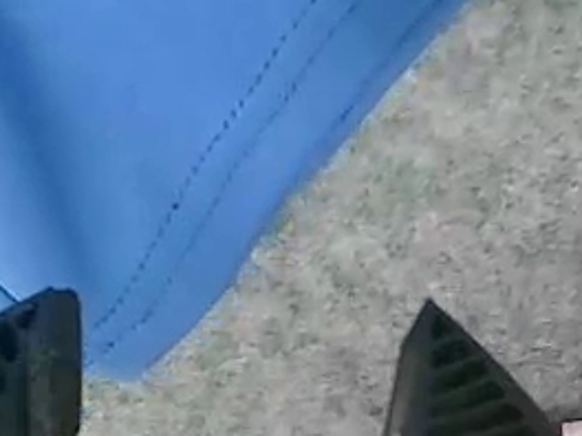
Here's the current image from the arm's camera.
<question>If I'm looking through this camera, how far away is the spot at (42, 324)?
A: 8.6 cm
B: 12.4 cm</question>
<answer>B</answer>
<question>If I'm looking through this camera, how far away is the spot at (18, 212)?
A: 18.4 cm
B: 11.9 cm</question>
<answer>A</answer>
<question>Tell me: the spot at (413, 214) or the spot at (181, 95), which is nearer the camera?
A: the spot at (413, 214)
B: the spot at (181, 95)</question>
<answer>B</answer>
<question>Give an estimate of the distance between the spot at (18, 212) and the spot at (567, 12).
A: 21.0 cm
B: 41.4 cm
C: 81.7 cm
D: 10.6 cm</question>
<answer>D</answer>
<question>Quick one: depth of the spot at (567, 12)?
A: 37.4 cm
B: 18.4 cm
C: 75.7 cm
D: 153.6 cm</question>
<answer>B</answer>
